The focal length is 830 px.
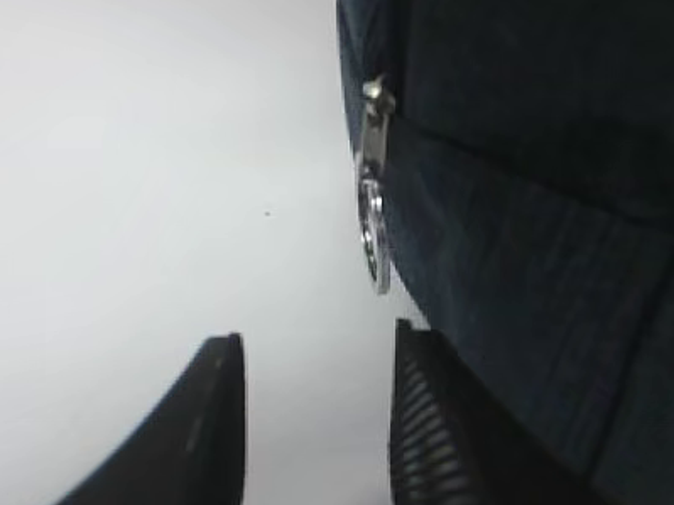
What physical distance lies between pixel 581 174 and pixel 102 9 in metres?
0.255

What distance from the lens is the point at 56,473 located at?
0.671 feet

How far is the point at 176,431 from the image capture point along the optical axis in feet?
0.293

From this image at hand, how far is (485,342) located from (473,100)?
0.197 ft

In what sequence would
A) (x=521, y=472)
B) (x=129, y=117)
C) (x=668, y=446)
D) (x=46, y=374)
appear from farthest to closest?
(x=129, y=117)
(x=46, y=374)
(x=668, y=446)
(x=521, y=472)

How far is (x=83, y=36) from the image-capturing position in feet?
1.058

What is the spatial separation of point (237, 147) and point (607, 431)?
6.16 inches

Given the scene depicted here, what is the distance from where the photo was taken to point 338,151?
0.272 metres

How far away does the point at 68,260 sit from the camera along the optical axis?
0.248 metres

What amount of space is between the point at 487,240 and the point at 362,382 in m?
0.076

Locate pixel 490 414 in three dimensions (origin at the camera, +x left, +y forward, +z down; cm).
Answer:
(-1.7, 9.4, 1.8)

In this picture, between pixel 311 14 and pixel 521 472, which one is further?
pixel 311 14

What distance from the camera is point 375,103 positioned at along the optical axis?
0.145m

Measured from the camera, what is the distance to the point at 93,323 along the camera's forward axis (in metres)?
0.233

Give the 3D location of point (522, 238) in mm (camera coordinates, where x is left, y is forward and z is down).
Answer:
(-33, 148, -2)

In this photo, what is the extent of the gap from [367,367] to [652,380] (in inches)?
3.19

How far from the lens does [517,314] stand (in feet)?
0.524

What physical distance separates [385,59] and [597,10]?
0.129ft

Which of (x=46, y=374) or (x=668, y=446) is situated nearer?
(x=668, y=446)

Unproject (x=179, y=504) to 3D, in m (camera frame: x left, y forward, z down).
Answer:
(0.014, 0.077, 0.023)

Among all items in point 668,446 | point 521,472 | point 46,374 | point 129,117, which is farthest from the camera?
point 129,117

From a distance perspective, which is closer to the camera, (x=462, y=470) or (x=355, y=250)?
(x=462, y=470)

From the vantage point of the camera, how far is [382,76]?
139mm
